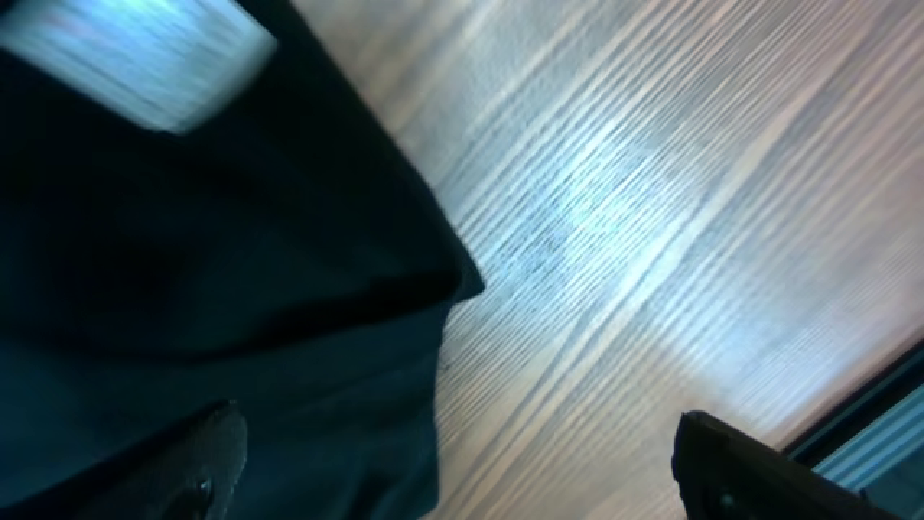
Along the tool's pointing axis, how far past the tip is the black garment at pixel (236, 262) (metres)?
Approx. 0.07 metres.
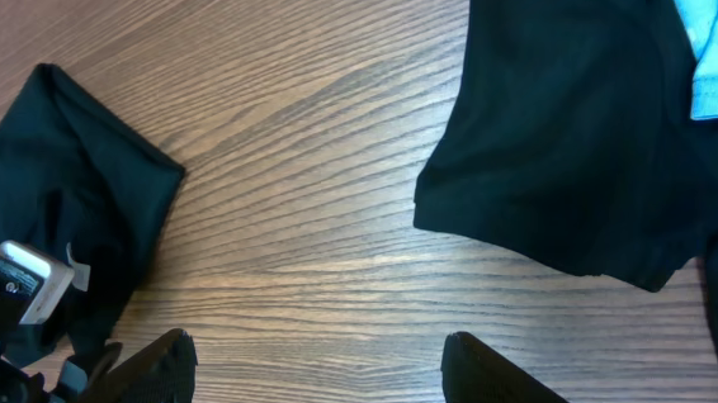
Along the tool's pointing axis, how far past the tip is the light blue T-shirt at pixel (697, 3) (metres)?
Approx. 0.12 metres.
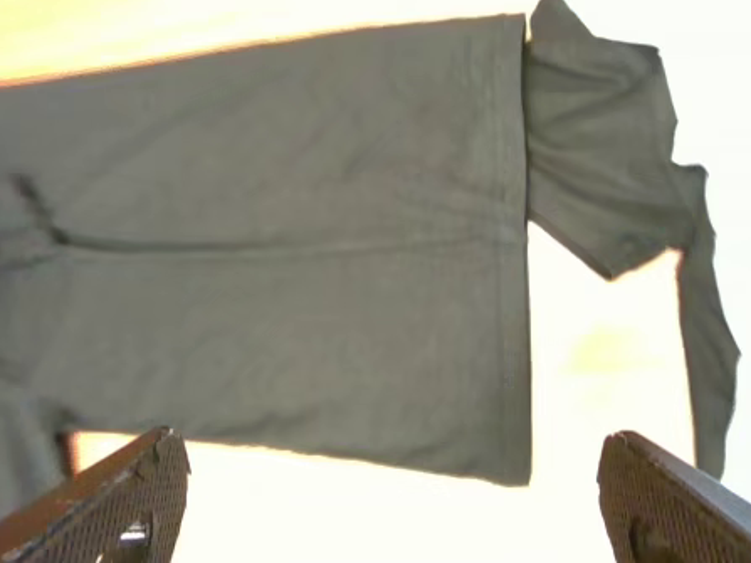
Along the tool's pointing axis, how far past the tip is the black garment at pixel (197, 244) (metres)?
Approx. 0.34 metres.
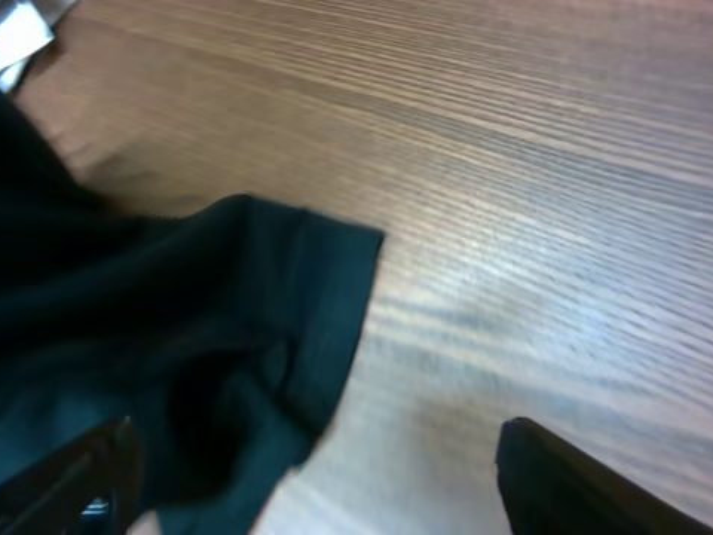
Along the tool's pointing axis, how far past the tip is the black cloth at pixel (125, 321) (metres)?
Approx. 0.17 metres.
